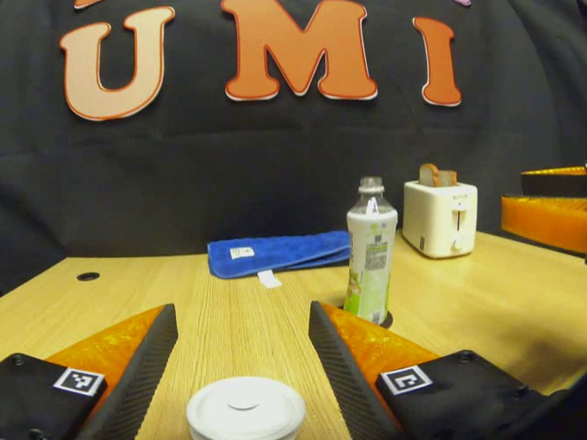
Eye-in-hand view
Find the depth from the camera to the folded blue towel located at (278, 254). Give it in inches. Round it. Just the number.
26

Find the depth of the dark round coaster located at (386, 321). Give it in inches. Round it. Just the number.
16

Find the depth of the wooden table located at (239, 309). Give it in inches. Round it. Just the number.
18

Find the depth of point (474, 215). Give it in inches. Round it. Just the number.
21

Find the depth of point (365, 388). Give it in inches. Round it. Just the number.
3

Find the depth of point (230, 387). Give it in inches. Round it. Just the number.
8

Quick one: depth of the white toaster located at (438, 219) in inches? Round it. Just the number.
22

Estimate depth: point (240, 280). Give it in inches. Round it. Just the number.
23

